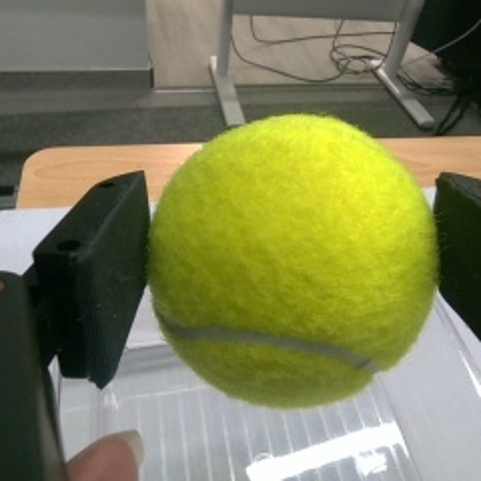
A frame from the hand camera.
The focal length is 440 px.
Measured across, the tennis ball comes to 5 centimeters.
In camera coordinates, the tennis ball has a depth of 7 centimeters.
